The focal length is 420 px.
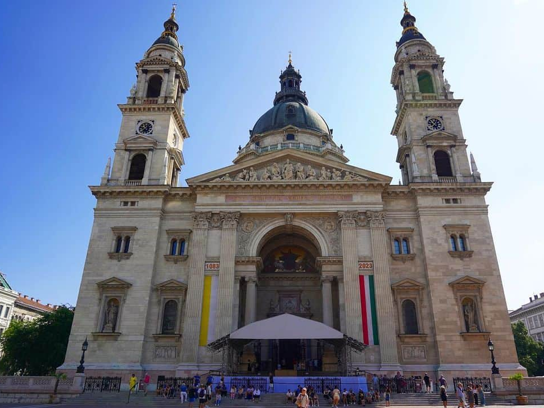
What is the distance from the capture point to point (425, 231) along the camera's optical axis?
32.7m

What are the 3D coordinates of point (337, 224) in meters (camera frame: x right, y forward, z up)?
(5.26, 33.64, -1.68)

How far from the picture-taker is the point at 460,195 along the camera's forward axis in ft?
112

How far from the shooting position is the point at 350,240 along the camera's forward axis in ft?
107

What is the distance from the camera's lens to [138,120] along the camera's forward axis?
39.3 metres

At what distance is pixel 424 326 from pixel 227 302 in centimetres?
1440

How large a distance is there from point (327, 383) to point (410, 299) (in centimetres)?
1098

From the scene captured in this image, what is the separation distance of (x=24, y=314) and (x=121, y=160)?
51919 millimetres

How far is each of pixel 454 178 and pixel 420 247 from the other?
7.24 meters

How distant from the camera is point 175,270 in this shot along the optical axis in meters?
32.9

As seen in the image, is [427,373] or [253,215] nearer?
[427,373]

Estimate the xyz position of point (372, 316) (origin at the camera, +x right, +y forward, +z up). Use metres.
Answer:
(7.18, 30.05, -8.02)

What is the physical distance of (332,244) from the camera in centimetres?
3309

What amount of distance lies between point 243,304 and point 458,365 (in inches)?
650

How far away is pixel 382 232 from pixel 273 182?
31.0ft

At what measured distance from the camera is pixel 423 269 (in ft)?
105

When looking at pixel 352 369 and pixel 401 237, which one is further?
pixel 401 237

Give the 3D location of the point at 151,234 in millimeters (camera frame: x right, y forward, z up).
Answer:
(-9517, 33566, -2416)

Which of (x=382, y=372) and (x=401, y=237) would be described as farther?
(x=401, y=237)

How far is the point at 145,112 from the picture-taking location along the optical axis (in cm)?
3949

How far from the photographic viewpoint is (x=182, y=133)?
4306 cm
